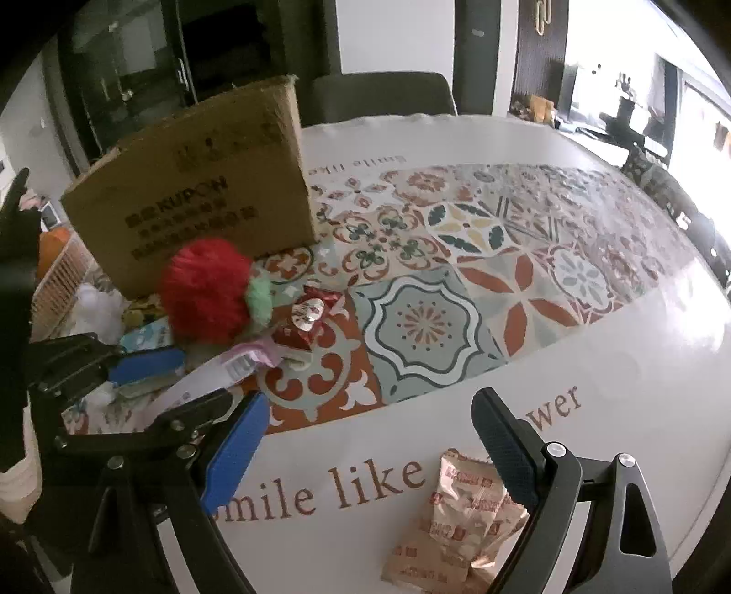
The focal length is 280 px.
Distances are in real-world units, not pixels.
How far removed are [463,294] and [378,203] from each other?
0.489 feet

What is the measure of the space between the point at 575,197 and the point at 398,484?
0.449 meters

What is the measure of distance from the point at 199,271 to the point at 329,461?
0.459ft

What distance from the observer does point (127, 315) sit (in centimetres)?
18.6

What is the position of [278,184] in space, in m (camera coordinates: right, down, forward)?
(-0.071, -0.101, 0.194)

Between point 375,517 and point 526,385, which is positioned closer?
point 375,517

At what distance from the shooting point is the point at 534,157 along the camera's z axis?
402 millimetres

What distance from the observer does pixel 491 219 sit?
279 millimetres

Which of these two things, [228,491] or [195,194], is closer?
[228,491]

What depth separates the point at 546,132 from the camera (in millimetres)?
530

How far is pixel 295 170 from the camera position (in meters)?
0.190

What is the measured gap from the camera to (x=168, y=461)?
0.059 meters

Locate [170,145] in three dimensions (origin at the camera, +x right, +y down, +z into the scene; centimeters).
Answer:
(-14.2, -12.0, 13.5)

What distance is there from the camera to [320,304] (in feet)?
0.644

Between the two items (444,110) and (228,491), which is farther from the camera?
(444,110)

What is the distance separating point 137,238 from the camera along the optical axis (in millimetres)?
180

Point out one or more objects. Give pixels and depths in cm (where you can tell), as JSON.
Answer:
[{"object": "slatted basket", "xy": [59, 278]}, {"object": "green tuft", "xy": [260, 300], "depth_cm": 17.5}, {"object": "cardboard box", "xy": [197, 191], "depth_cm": 17.3}, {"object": "red foil packet", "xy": [305, 320], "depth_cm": 18.8}, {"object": "dark chair", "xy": [379, 96], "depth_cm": 53.0}, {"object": "patterned runner", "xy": [457, 274], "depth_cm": 23.2}]

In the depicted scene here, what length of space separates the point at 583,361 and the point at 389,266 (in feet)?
0.605
